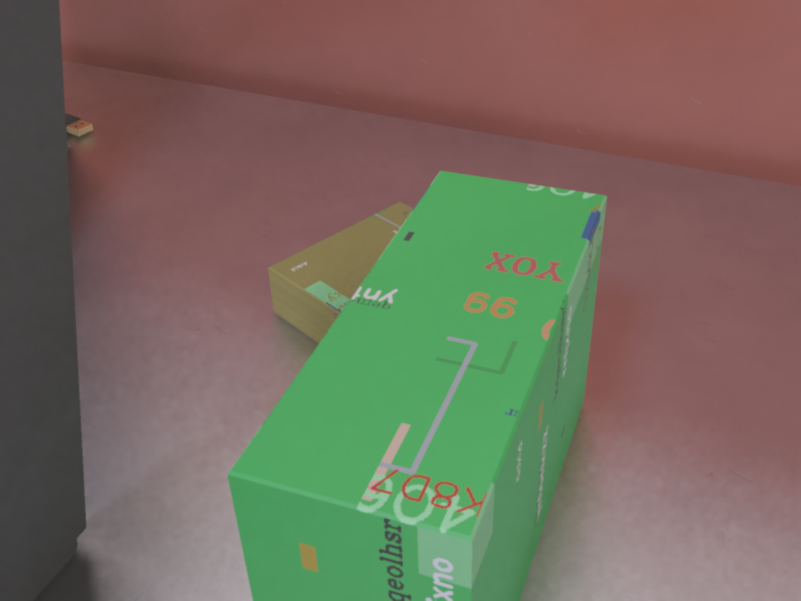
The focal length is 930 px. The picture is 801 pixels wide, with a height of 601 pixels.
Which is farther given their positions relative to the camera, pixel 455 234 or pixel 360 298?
pixel 455 234

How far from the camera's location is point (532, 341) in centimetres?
26.8

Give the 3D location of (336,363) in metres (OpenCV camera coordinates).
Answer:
(-0.018, 0.018, 0.263)

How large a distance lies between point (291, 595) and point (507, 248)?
0.130 meters

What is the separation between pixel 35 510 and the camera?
0.964 ft

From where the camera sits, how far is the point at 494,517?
9.19 inches

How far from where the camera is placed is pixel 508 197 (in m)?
0.335

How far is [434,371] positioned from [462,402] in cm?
1.5

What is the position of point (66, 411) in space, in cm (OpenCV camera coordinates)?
(-10.2, 3.4, 28.4)

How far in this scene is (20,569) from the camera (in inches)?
11.88

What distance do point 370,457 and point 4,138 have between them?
113mm

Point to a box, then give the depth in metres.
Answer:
(431, 407), 0.247 metres

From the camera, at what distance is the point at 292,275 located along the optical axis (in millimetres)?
428

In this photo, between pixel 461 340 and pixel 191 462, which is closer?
pixel 461 340

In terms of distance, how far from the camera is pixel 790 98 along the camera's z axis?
524mm

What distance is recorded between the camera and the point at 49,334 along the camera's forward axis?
0.842 ft

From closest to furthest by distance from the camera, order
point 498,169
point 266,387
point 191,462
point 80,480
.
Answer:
1. point 80,480
2. point 191,462
3. point 266,387
4. point 498,169

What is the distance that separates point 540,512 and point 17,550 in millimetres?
172
